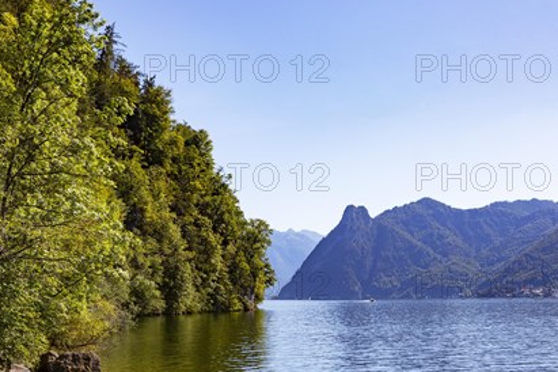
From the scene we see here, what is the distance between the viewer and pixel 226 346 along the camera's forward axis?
68.7 metres

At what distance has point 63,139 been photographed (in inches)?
1647

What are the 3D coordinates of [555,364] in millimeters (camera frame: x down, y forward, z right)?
(16335, 61726, 25333)

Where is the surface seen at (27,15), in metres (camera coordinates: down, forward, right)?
(-10.37, 41.96, -15.32)

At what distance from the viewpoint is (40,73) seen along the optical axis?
4203cm

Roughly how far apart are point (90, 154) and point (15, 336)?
468 inches

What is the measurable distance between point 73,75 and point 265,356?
32.5 m

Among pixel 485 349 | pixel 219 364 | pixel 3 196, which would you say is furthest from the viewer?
pixel 485 349

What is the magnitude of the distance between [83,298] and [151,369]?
9.55 metres

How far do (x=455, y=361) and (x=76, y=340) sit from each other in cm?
3490

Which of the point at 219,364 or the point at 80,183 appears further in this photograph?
the point at 219,364

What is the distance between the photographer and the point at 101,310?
54396mm

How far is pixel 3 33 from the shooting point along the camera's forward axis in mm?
45504

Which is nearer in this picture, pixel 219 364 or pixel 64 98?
pixel 64 98

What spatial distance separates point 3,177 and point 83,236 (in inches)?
231

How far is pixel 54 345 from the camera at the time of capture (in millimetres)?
50398

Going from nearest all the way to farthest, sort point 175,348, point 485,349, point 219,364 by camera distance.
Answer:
point 219,364, point 175,348, point 485,349

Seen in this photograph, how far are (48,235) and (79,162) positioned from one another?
5.09 m

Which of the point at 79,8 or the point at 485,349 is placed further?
the point at 485,349

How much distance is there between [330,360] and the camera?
209 feet

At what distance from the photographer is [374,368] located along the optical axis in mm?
57637

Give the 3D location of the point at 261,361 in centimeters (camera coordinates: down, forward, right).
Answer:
(1518, 5819, -153)

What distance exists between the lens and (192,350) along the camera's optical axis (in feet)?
206
